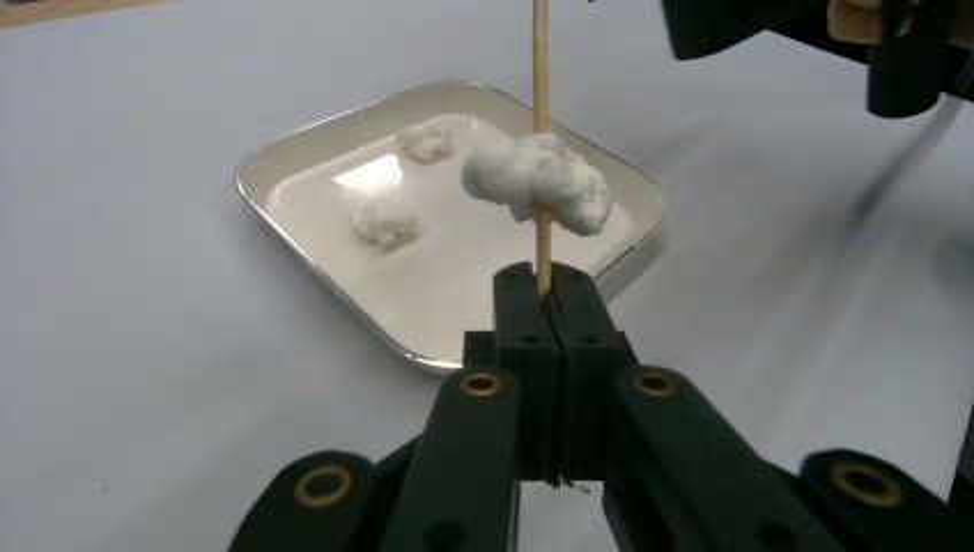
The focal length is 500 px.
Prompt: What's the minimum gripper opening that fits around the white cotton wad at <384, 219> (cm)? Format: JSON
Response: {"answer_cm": 2.5}

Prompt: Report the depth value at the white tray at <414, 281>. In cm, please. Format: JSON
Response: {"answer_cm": 20.0}

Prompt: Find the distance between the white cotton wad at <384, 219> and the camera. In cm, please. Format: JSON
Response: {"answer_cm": 20.2}

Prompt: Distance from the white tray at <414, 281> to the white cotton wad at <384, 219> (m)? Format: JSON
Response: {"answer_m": 0.028}

